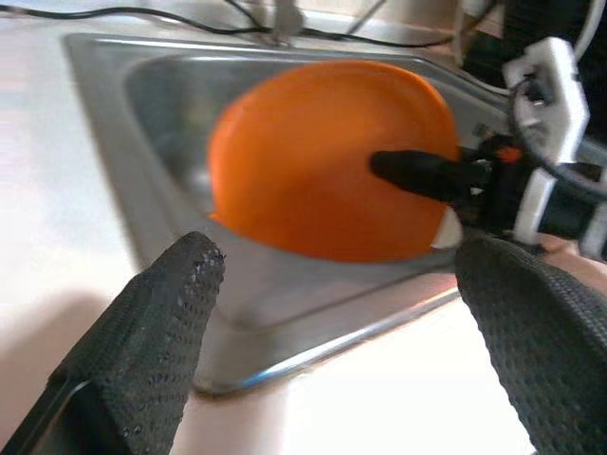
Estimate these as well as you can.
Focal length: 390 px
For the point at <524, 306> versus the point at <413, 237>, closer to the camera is the point at <524, 306>.
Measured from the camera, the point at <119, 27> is 17.3 inches away.
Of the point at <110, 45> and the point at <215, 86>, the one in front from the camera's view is the point at <110, 45>.
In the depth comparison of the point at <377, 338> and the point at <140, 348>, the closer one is the point at <140, 348>.
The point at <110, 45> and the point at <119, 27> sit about 2.9 inches from each other.
